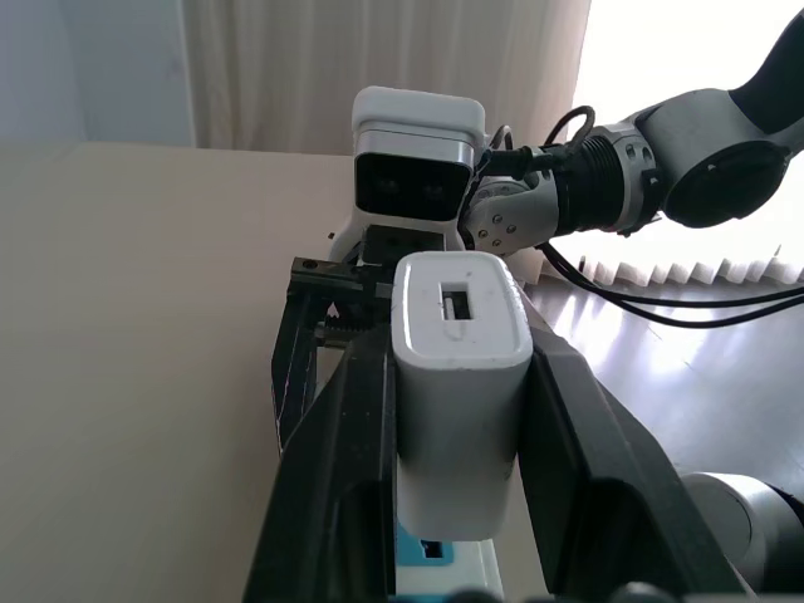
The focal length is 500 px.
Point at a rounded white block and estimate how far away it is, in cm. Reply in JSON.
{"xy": [455, 377], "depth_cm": 7.7}
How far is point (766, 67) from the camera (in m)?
0.260
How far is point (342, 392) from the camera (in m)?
0.073
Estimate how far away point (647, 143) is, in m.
0.293
